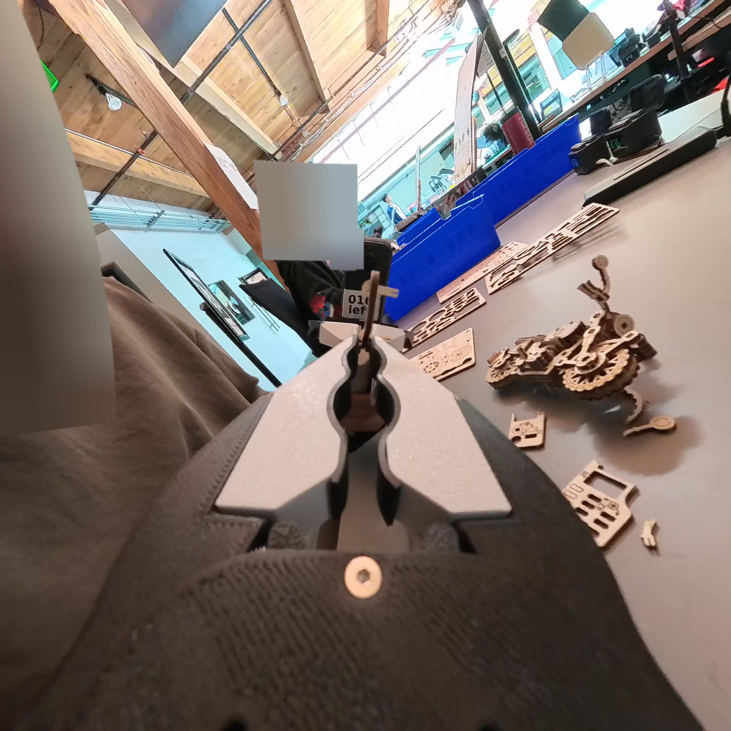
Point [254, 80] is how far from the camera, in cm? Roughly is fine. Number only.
401
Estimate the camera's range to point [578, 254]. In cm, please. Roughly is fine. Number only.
37
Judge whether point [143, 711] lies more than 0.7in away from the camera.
yes
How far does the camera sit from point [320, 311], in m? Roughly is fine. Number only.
1.24
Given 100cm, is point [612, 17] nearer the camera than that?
no
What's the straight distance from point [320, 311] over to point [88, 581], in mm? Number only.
1127
